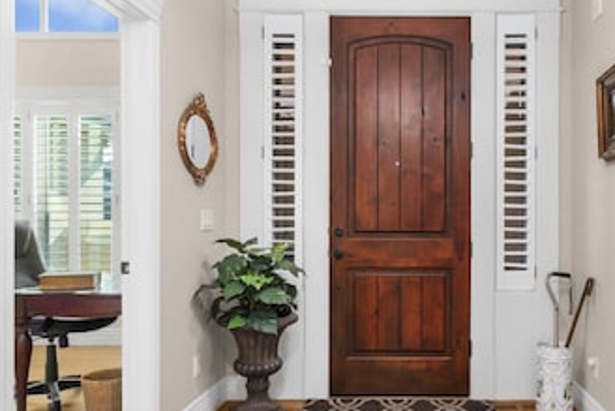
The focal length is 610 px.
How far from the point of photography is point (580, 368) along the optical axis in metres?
3.54

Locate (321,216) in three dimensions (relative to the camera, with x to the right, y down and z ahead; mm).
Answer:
(104, 72, 3993)

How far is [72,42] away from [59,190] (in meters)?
1.33

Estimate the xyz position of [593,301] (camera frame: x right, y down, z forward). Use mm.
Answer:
(1626, 543, 3322)

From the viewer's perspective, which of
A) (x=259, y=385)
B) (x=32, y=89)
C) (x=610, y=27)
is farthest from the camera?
(x=32, y=89)

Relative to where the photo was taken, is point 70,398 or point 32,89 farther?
point 32,89

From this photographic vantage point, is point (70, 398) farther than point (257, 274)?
Yes

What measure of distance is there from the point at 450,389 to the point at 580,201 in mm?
1448

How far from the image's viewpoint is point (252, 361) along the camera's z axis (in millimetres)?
3546

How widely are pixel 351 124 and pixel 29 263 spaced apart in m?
2.24

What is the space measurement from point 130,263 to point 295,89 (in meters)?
1.64

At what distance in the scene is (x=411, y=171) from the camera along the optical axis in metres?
3.93

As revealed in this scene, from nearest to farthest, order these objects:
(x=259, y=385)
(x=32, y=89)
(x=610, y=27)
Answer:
(x=610, y=27) < (x=259, y=385) < (x=32, y=89)

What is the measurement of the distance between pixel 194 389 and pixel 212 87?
1.76 m

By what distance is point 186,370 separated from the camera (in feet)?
11.1

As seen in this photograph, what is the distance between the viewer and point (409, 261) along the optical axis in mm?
3929

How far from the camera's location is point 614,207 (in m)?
2.97

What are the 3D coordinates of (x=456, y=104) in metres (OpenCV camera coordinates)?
(0.97, -0.66, 3.90)

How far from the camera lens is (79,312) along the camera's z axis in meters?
3.24

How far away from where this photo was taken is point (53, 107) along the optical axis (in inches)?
229

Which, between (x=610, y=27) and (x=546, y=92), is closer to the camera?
(x=610, y=27)

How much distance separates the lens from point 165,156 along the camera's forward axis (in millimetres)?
3126

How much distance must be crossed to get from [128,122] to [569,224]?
2.65m
